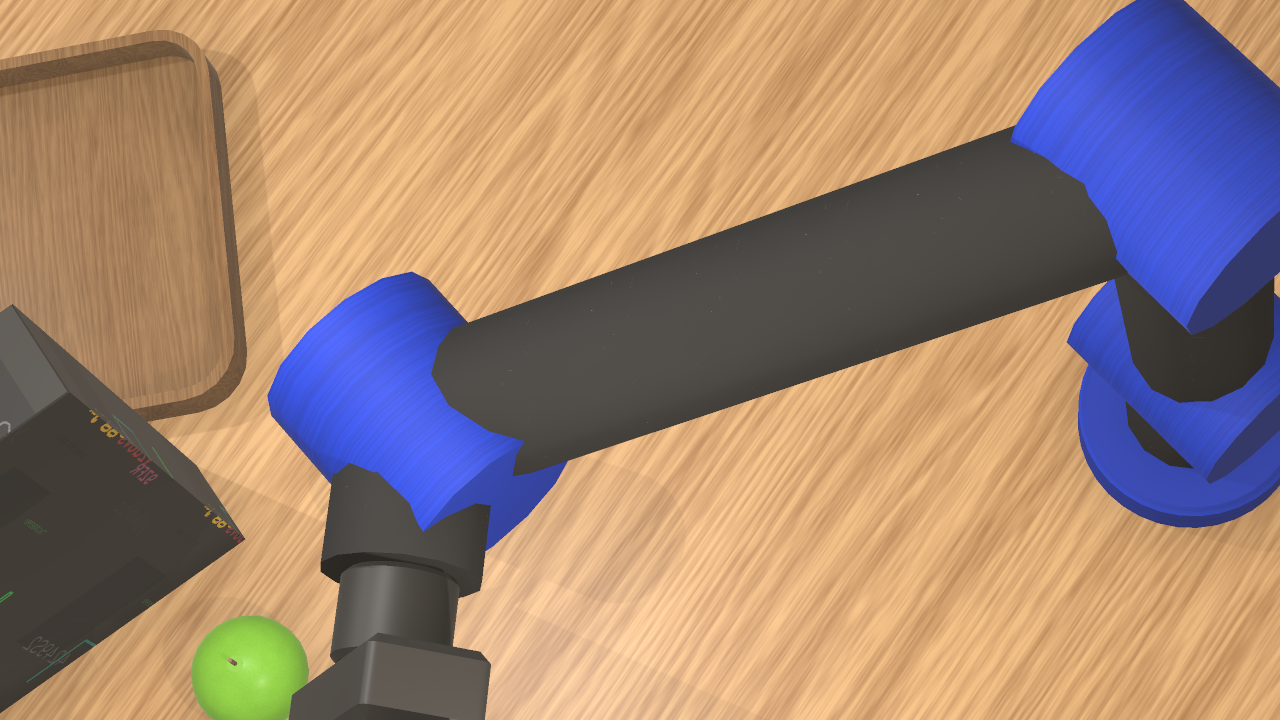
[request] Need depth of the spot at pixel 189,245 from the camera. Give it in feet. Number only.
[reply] 5.4
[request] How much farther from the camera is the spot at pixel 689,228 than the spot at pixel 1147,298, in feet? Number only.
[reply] 1.4
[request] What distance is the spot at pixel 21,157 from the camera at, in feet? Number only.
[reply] 5.5
